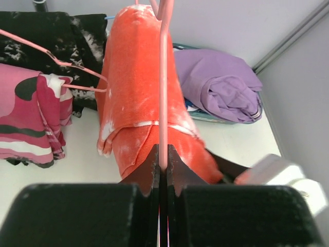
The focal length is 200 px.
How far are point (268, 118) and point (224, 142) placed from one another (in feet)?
0.844

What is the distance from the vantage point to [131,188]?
0.116ft

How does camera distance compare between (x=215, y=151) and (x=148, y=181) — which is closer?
(x=148, y=181)

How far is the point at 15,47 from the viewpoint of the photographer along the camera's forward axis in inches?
13.28

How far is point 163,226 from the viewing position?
100mm

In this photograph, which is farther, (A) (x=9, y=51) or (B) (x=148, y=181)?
(A) (x=9, y=51)

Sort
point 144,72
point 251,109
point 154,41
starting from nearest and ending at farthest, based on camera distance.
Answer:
1. point 144,72
2. point 154,41
3. point 251,109

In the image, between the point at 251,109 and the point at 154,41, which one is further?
the point at 251,109

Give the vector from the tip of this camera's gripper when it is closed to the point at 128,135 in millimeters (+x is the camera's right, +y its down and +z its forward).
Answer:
(-31, -6, 29)

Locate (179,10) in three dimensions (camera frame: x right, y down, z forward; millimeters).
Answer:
(39, -297, 533)

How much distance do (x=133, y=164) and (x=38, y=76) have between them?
0.236 meters

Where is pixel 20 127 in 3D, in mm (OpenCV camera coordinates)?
(-249, 10, 341)

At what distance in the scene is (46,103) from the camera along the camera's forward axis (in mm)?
321

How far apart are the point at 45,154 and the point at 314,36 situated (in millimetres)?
843

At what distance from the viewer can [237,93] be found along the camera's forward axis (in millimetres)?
526

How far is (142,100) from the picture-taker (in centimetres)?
18.7

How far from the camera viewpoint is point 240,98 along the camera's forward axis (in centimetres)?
53.3

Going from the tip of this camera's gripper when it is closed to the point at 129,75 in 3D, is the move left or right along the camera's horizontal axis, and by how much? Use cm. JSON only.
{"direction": "left", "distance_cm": 3.4}

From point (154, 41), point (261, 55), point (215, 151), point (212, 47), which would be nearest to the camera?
point (154, 41)

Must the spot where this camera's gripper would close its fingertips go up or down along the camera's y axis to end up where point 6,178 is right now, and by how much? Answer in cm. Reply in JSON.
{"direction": "down", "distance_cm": 11.0}

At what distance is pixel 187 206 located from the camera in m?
0.033

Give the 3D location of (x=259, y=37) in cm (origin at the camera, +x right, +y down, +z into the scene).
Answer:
(33.1, -29.5, 69.3)

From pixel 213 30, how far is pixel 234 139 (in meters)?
0.357

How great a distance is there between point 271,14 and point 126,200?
0.743 m

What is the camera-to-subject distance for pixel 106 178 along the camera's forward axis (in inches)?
19.88

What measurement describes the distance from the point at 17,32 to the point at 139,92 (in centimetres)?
28.0

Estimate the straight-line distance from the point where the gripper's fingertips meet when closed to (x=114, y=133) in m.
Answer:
0.059
